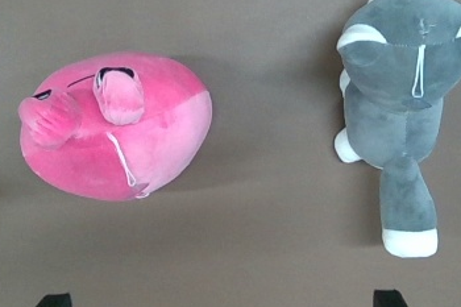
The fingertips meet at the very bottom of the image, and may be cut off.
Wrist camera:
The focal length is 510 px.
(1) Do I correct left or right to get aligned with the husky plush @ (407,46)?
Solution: Right.
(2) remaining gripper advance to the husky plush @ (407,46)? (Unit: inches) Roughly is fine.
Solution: 11 inches.
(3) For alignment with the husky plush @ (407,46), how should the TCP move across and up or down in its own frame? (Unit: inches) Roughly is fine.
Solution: 5 inches right, 3 inches up.
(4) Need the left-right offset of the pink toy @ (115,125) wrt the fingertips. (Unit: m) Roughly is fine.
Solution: 0.11 metres left.
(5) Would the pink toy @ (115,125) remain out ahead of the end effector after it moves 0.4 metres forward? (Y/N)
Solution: N.
